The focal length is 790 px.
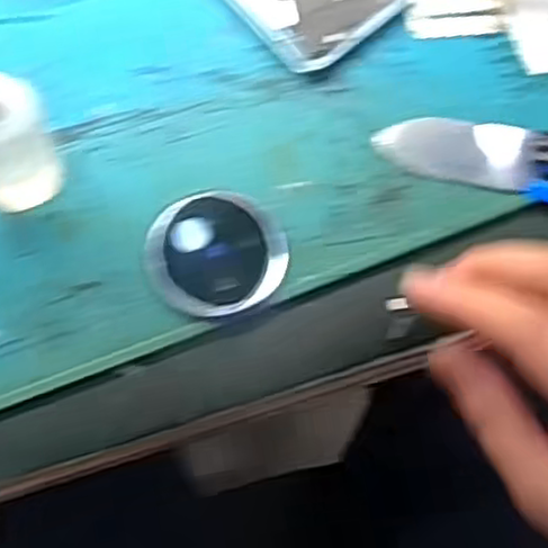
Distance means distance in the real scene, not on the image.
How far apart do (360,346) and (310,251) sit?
4.7 centimetres

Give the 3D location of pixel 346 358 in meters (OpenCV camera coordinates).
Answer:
(0.031, 0.036, 0.346)

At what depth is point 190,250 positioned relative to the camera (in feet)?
1.133

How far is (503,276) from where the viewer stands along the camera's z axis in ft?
0.931

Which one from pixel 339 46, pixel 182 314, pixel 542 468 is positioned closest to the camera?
pixel 542 468

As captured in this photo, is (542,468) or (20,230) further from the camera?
(20,230)

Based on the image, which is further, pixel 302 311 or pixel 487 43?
pixel 487 43

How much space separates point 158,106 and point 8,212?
0.085 meters

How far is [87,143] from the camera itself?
0.354 m

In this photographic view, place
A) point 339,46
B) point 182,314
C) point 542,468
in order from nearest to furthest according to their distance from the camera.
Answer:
point 542,468, point 182,314, point 339,46

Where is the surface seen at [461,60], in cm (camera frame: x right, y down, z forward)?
(9.1, -10.5, 39.1)

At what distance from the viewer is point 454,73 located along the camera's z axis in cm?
38.8

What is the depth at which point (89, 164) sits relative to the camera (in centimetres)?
35.1

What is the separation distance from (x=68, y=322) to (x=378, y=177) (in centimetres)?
15.5

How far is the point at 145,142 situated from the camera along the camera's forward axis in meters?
0.358

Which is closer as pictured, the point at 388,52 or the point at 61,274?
the point at 61,274

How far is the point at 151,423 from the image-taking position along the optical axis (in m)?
0.332

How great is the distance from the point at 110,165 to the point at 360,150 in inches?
4.54

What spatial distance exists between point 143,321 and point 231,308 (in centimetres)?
3.8

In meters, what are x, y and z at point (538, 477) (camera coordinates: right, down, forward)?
(0.092, 0.071, 0.286)

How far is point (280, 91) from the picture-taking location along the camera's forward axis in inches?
14.59

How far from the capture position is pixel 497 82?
15.28 inches

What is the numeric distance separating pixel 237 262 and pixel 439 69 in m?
0.141
